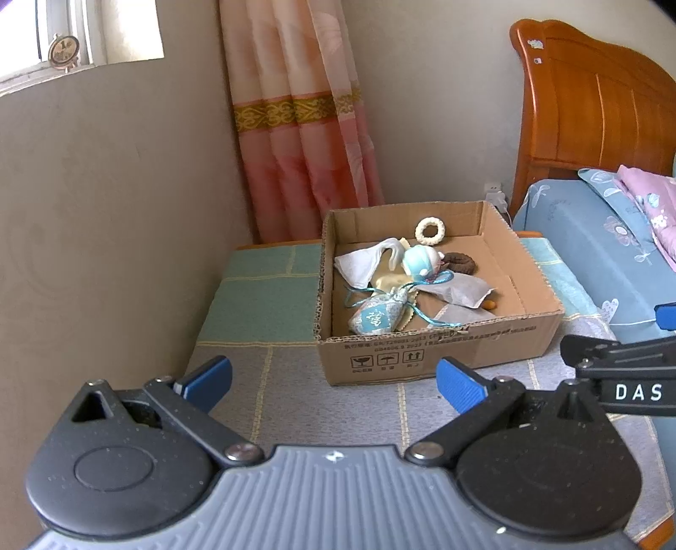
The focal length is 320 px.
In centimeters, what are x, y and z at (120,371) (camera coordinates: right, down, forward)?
(-21.7, 8.8, 25.7)

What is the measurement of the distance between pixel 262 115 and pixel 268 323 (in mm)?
492

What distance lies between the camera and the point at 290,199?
742 mm

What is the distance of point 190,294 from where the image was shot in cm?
43.0

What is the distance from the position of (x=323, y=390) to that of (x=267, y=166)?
1.833 ft

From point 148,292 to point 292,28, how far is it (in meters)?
0.601

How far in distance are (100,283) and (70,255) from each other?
49mm

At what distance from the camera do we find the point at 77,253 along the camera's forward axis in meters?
0.212

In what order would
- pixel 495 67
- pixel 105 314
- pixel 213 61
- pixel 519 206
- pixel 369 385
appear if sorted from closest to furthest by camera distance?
pixel 105 314
pixel 369 385
pixel 213 61
pixel 495 67
pixel 519 206

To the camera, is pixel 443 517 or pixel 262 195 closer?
pixel 443 517

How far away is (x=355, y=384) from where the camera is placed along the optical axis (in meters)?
0.319

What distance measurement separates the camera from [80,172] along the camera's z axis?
209mm

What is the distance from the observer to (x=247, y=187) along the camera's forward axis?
0.759 metres

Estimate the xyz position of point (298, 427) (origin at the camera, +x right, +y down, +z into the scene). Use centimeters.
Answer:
(-3.5, 14.2, 29.1)

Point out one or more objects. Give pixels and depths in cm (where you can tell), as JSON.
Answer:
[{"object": "brown ring", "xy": [460, 264]}, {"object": "open cardboard box", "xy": [464, 347], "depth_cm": 28.0}, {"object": "blue embroidered pouch", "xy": [375, 315], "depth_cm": 34.1}, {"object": "grey sachet", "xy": [460, 290], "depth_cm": 33.9}, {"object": "white cloth", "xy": [359, 264]}, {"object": "wall", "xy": [106, 211], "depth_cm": 25.4}]

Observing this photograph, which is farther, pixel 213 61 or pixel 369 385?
pixel 213 61

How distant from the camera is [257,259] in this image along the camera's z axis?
0.512 meters

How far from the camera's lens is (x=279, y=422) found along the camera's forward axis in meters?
0.296
